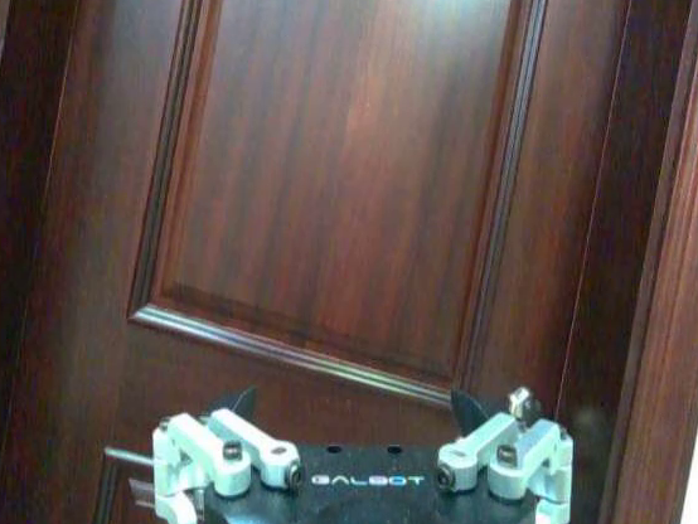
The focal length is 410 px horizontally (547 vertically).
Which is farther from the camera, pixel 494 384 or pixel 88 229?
pixel 494 384

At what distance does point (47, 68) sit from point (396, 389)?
1.535 ft

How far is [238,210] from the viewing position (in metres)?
0.482

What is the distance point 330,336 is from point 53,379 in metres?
0.318

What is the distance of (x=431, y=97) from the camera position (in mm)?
509

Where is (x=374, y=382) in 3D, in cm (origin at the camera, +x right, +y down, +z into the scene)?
(3.2, 11.0, 50.0)

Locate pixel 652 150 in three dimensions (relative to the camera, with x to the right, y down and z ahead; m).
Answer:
(0.338, -0.093, 0.467)

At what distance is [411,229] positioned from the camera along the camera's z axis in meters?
0.508

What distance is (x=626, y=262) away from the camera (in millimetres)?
470

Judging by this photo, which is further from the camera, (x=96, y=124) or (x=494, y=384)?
(x=494, y=384)

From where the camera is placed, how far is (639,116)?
1.609 feet

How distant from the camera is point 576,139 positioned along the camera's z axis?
20.84 inches

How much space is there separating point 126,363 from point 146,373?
0.024m

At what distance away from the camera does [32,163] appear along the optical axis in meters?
0.415

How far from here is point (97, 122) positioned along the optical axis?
454mm

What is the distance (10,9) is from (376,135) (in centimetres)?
37.3

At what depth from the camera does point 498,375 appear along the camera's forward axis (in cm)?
52.1

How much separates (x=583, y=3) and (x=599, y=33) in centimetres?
3.5

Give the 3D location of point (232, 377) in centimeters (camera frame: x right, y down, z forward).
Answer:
(-13.7, 10.2, 47.8)

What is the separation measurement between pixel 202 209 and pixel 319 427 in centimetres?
23.9

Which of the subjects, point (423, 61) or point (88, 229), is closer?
point (88, 229)
